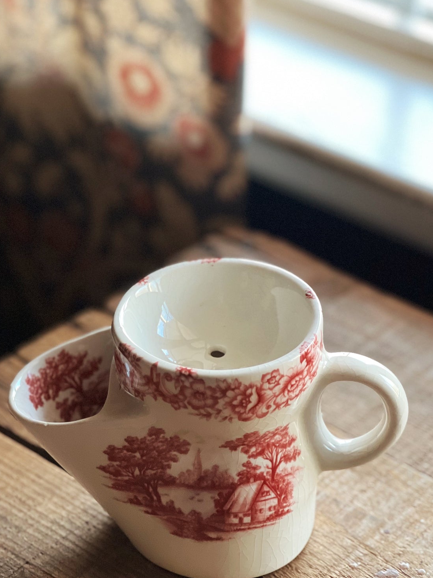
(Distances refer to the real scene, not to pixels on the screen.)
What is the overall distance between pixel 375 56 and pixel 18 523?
0.80m

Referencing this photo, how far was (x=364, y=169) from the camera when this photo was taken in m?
0.91

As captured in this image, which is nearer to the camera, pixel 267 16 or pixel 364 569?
pixel 364 569

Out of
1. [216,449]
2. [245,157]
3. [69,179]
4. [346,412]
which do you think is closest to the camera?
[216,449]

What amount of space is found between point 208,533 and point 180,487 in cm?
3

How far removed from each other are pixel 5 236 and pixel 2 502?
765mm

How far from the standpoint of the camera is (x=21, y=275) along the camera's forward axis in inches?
50.1

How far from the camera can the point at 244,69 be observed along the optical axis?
87cm

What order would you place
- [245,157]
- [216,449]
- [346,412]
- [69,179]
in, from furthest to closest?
[69,179] > [245,157] > [346,412] > [216,449]

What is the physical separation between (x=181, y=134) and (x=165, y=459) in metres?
0.59

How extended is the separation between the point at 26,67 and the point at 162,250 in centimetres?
28

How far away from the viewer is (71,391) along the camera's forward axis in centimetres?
50

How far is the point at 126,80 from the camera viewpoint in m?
0.97

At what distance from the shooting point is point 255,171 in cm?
105

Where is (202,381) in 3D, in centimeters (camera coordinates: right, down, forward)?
(-1, 5, 41)

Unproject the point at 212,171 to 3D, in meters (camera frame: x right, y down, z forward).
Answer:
(0.00, -0.13, 0.96)

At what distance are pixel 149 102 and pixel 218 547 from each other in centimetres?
63

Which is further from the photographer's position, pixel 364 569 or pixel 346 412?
pixel 346 412

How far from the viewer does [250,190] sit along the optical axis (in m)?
1.06

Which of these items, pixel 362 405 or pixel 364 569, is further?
pixel 362 405

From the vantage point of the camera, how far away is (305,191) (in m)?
1.00

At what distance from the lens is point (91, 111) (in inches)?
41.0

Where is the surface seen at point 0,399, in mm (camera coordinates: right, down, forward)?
(-161, 83, 624)
